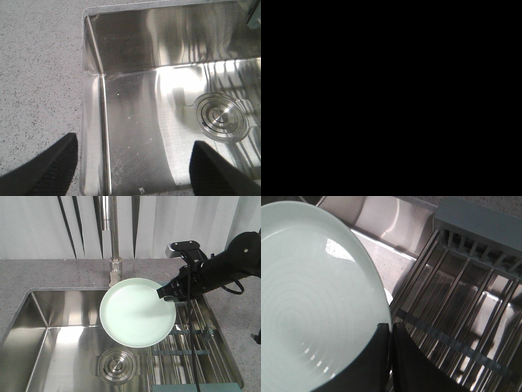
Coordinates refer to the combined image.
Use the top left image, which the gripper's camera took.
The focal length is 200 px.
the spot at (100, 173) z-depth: 39.0 cm
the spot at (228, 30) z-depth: 50.2 cm
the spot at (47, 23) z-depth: 37.3 cm
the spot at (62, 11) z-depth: 39.3 cm
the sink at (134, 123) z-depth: 49.7 cm
